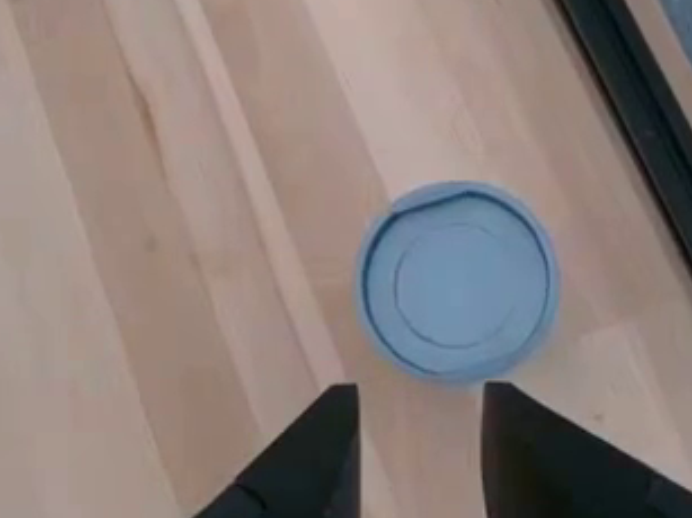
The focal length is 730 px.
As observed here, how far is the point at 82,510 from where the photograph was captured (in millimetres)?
335

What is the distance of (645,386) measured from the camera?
0.930ft

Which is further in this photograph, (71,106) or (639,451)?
(71,106)

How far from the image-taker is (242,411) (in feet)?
1.062

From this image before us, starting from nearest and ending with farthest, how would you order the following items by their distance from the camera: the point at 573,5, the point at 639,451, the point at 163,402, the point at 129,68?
the point at 639,451
the point at 573,5
the point at 163,402
the point at 129,68

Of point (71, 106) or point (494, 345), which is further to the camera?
point (71, 106)

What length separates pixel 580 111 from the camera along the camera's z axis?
1.006 ft

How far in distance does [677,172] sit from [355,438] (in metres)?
0.241

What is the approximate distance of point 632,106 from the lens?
0.291 meters

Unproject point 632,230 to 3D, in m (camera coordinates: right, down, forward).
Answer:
(0.117, -0.011, 0.294)

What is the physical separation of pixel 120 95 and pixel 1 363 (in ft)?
0.475

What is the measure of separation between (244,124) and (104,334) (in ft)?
0.392

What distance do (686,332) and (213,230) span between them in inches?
8.23

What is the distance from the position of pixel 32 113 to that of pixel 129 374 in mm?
145

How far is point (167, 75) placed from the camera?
358 mm

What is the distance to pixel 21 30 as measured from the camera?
0.383m

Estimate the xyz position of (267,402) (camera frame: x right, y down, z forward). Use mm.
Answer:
(-35, 64, 322)

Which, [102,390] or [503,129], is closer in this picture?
[503,129]

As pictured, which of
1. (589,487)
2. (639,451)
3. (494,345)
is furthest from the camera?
(639,451)

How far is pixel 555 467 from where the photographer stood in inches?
2.96

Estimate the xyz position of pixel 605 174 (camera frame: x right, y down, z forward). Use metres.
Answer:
(0.107, -0.035, 0.300)

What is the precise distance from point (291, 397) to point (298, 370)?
0.012 metres

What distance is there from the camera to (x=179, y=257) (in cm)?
34.3
